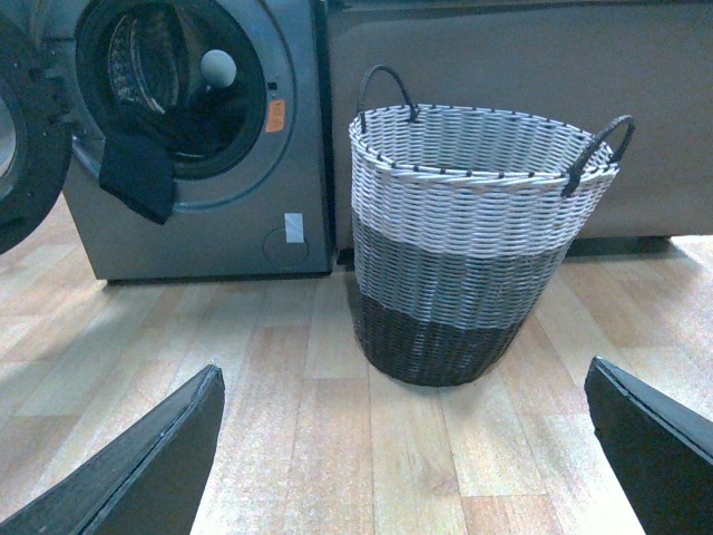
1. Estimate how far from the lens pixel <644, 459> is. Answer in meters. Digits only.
0.083
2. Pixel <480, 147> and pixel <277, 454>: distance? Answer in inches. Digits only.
27.6
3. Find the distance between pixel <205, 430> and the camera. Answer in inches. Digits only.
3.6
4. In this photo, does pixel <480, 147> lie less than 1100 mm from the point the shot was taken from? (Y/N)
Y
